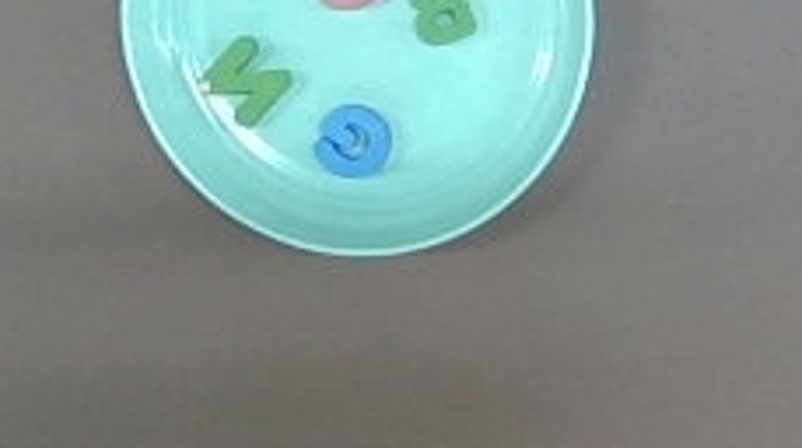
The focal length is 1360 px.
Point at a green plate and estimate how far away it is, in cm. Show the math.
Pixel: (355, 1)
Edges: (124, 17), (593, 17)
Size in pixels = 593 - 124 = 469 px
Real size ≈ 19.8 cm
Depth = focal length × real size / size in pixels = 1360 × 19.8 / 469 = 57.4 cm
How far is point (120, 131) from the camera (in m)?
0.60
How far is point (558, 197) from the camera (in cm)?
60.5
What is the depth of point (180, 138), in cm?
58.1
